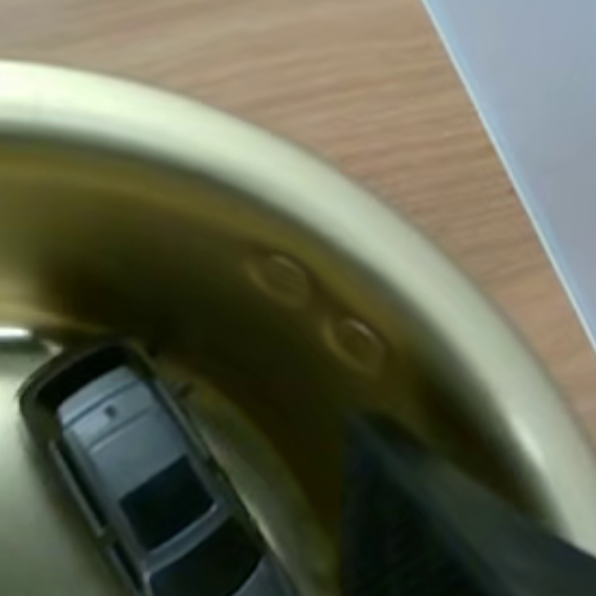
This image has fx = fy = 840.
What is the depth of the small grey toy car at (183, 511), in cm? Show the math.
True span ≈ 2.3 cm
Edges: (107, 556), (228, 485)
Span in pixels = sqrt((228 - 107)^2 + (556 - 485)^2) = 140 px
Distance from the camera = focal length * true span / span in pixels = 840 * 2.3 / 140 = 13.8 cm
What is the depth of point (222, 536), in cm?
13.9
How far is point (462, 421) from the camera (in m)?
0.103
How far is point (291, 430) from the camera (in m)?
0.150
